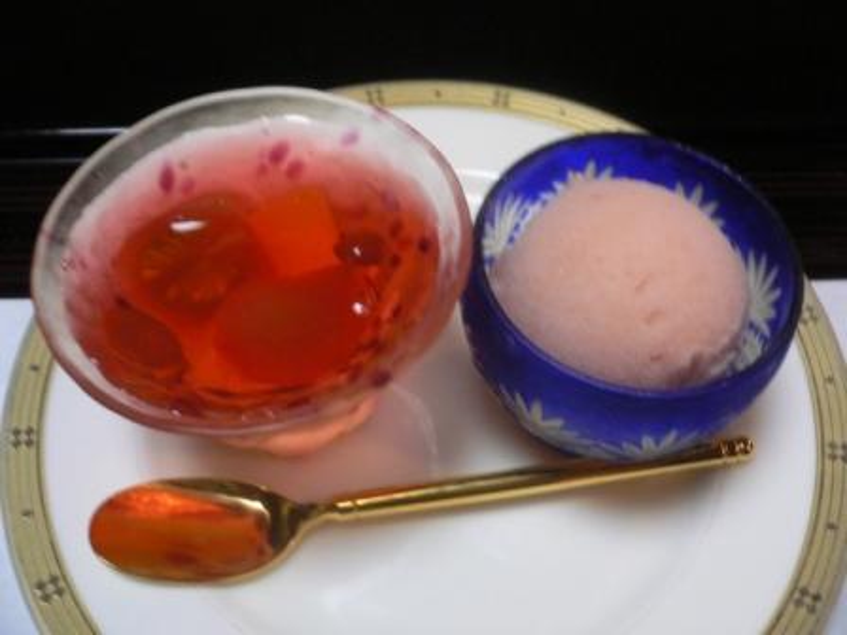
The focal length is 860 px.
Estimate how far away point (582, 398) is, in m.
0.20
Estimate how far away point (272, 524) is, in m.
0.20
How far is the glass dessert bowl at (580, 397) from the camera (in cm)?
21.9
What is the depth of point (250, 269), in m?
0.18
